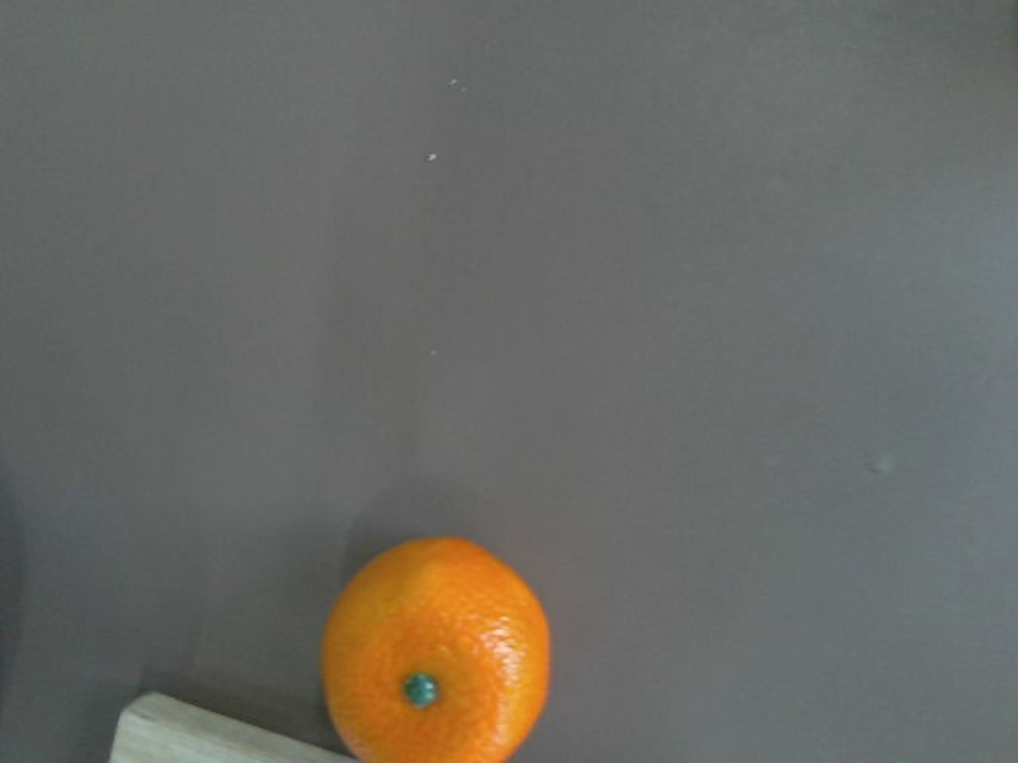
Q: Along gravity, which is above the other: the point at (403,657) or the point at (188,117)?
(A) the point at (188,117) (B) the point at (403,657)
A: (B) the point at (403,657)
